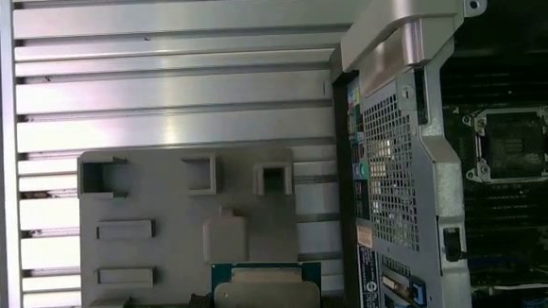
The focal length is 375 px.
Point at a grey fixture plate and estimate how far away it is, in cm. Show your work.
Location: (180, 231)
Edge pixels: (80, 249), (297, 242)
Apparent span = sqrt((297 - 80)^2 + (249 - 242)^2) = 217 px
True span ≈ 21.9 cm
Distance from the camera = focal length * true span / apparent span = 375 * 21.9 / 217 = 37.8 cm
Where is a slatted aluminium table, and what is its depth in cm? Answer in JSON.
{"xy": [171, 41], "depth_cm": 39.1}
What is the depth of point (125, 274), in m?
0.362
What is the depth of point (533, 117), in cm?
37.4
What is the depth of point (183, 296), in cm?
37.4
